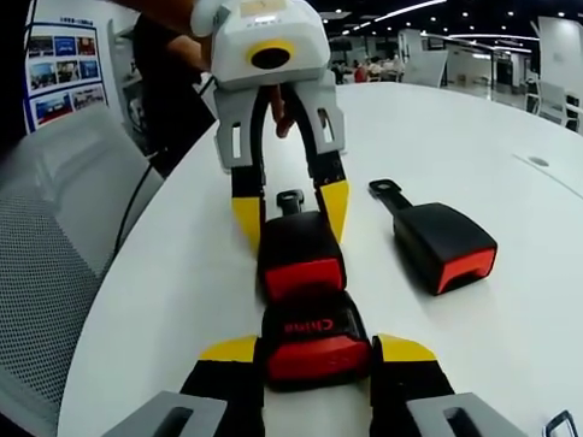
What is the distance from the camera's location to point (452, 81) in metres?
4.289

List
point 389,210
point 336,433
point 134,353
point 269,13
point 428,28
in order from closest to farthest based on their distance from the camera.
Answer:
point 336,433
point 269,13
point 134,353
point 389,210
point 428,28

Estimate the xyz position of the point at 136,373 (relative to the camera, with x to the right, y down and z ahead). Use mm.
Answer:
(-100, 97, 117)

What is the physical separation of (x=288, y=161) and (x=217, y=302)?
26.1 cm

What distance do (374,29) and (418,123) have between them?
5.874m

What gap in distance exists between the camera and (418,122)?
1.620 ft

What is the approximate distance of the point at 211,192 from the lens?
333 mm

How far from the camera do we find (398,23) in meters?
4.048

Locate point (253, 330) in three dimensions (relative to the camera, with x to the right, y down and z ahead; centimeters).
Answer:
(-2.3, 6.7, 14.1)

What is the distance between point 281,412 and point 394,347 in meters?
0.062

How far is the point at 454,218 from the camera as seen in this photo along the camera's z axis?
0.492ft

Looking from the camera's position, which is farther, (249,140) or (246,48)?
(249,140)

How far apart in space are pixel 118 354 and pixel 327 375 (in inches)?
5.69

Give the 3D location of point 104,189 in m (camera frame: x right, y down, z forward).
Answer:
(-0.267, -0.043, 0.290)

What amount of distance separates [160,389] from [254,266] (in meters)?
0.114

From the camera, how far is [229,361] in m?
0.082

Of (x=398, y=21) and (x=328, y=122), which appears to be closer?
(x=328, y=122)

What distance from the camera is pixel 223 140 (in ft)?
0.592

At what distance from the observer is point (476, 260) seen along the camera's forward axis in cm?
12.3

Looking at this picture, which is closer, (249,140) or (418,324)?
(418,324)

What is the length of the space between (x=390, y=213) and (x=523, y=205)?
0.528 feet

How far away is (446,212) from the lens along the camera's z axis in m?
0.160

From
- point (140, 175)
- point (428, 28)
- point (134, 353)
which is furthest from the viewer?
point (428, 28)
